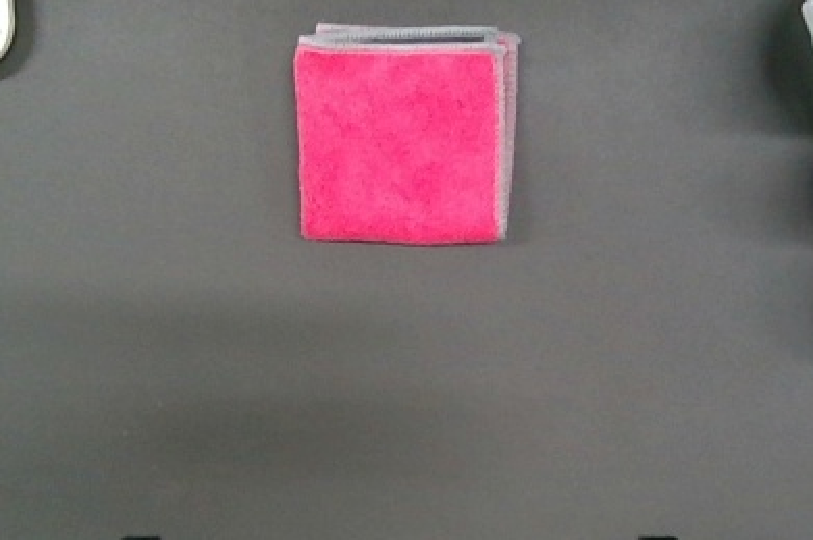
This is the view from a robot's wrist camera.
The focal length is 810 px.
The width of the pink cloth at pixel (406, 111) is 12 centimetres.
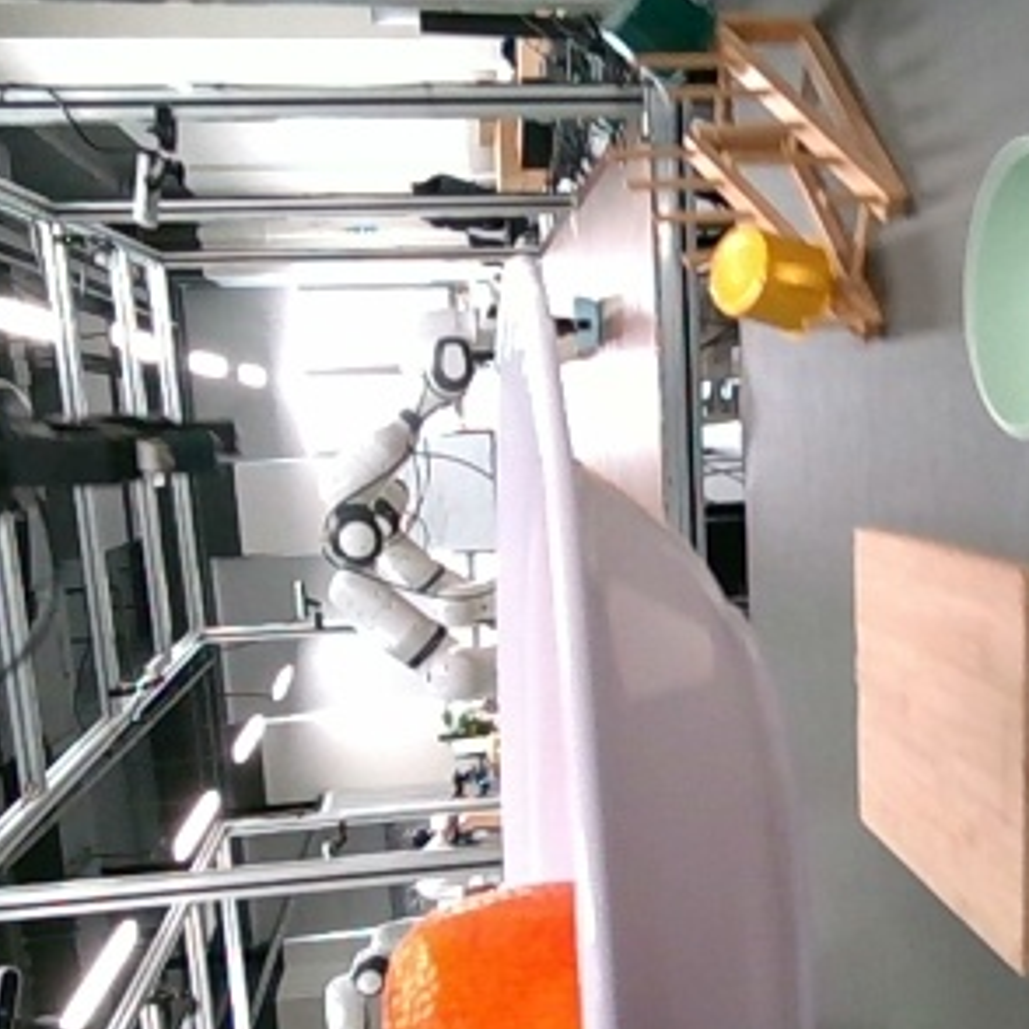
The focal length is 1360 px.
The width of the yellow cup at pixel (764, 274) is 6 centimetres.
